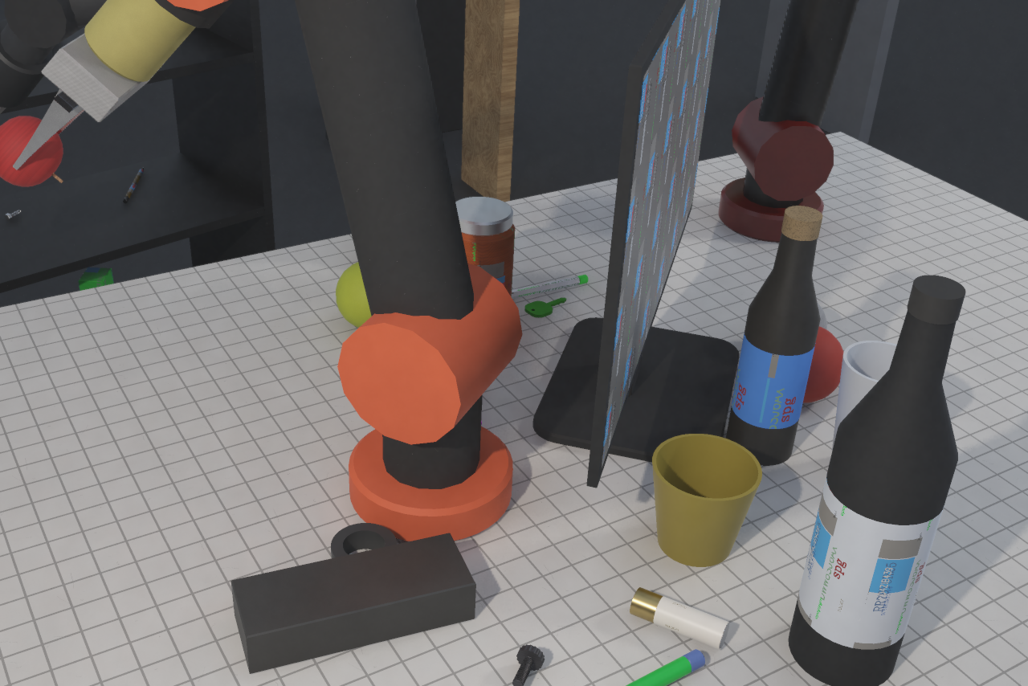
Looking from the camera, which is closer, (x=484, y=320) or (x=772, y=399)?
(x=484, y=320)

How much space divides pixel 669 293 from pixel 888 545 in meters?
0.58

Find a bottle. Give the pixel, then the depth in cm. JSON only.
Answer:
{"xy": [881, 504], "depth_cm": 73.6}

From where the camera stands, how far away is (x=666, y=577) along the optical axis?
0.91m

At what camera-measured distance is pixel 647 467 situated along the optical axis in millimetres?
1026

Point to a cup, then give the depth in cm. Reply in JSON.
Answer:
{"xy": [707, 475], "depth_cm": 95.0}

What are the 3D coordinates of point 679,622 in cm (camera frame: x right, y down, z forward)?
(11.9, 20.1, 84.6)

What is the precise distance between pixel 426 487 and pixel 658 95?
354mm

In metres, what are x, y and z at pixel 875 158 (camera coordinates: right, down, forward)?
(0.513, -0.262, 1.663)

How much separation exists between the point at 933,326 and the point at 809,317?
0.27 metres

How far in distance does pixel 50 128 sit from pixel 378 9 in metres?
0.34

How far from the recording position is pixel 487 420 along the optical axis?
3.527 feet

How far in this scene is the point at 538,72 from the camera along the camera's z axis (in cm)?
425.2

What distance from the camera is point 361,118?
2.590 ft

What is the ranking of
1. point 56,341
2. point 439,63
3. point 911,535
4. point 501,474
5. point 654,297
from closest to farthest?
point 911,535 → point 501,474 → point 654,297 → point 56,341 → point 439,63

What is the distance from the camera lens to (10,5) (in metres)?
1.14

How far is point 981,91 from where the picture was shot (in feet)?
14.14

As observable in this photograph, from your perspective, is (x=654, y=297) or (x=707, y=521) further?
(x=654, y=297)

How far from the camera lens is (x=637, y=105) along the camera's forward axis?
0.71m
